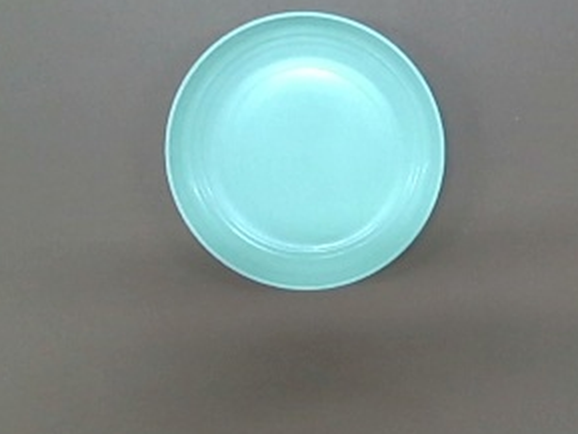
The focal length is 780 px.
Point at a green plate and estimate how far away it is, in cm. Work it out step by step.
Location: (303, 151)
Endpoints: (167, 151), (443, 151)
Span in the image = 443 - 167 = 276 px
True span ≈ 19.5 cm
Depth = focal length × true span / span in the image = 780 × 19.5 / 276 = 55.1 cm
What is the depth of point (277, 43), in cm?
54.9
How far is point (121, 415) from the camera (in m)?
0.601
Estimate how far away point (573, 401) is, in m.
0.603
